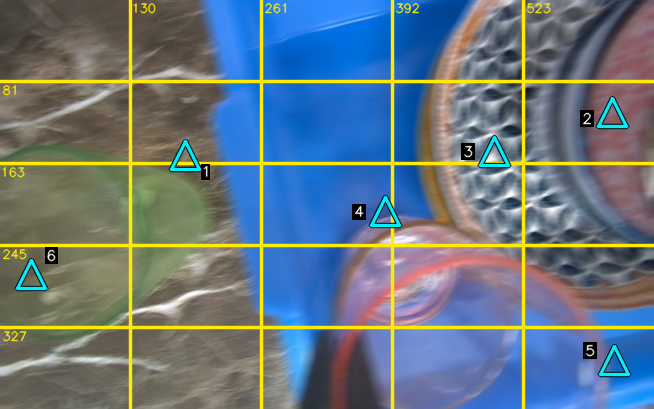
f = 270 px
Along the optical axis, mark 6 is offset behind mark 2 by 0.054 meters.
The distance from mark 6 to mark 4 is 0.210 meters.
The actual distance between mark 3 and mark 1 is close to 0.226 meters.
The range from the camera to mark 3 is 0.177 meters.
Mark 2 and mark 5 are 0.116 meters apart.
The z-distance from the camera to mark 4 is 0.208 meters.
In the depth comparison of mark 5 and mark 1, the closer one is mark 5.
